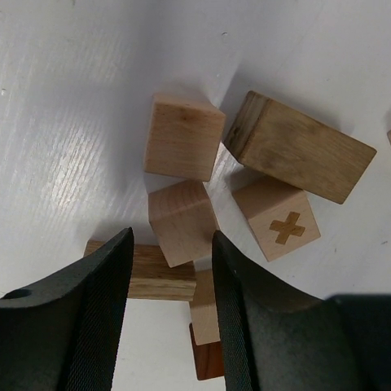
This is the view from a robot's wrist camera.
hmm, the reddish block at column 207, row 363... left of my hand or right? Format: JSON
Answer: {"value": "right"}
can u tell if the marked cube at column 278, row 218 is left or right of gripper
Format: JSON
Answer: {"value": "right"}
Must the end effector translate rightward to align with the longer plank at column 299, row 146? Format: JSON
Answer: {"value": true}
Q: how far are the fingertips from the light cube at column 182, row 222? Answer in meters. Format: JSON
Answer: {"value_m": 0.009}
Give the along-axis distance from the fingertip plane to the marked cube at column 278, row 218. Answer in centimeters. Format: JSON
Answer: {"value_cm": 0.9}
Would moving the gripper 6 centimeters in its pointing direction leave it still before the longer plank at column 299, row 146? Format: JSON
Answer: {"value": false}
